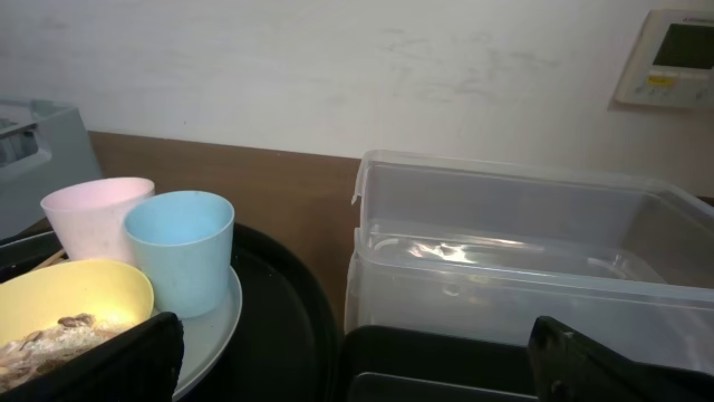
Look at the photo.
Does the right side of the frame lie nearer to the yellow bowl seen at column 100, row 288 than the left side does?
(a) no
(b) yes

(a) no

Would a sideways shift to the camera's right take the gripper toward or away from the pink cup seen at column 85, row 221?
(a) toward
(b) away from

(b) away from

